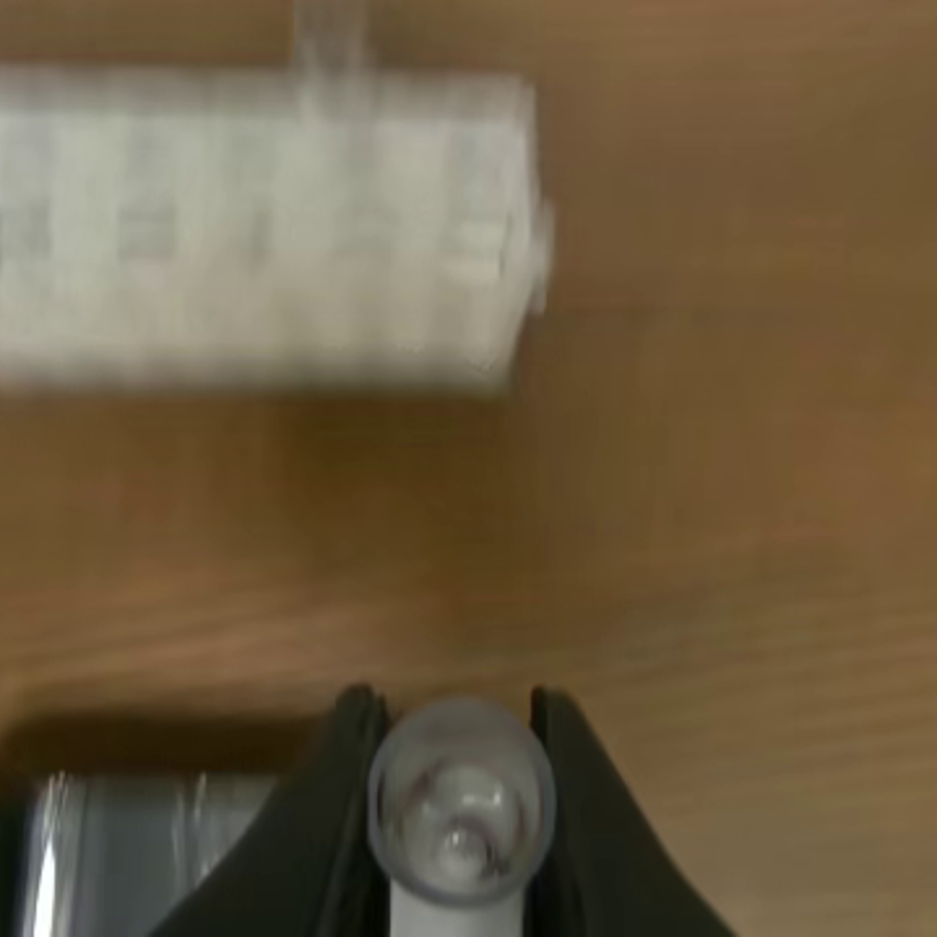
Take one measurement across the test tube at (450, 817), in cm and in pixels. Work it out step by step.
Actual span ~ 1.5 cm
Edge pixels: (368, 817), (555, 817)
Apparent span = 555 - 368 = 187 px
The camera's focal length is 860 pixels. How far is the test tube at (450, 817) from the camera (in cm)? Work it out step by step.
Distance from the camera = focal length * actual span / apparent span = 860 * 1.5 / 187 = 6.9 cm
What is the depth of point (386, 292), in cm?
24.4
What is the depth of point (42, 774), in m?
0.28
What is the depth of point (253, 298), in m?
0.25
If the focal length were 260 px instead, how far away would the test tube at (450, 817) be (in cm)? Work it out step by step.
Distance from the camera = focal length * actual span / apparent span = 260 * 1.5 / 187 = 2.1 cm
